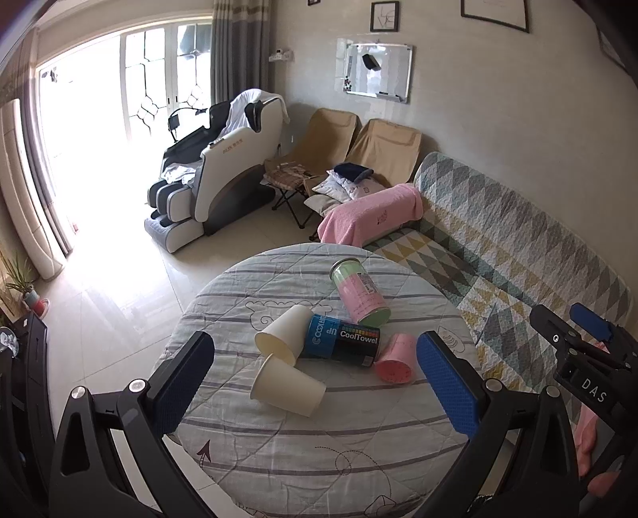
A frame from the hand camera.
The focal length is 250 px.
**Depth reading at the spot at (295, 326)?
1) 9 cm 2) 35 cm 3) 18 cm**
2

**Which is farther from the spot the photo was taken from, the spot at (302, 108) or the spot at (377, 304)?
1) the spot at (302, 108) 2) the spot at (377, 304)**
1

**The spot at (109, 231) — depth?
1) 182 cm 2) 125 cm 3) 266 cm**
1

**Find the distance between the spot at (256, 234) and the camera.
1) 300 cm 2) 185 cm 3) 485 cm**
2

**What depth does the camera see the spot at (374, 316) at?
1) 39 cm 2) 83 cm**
1

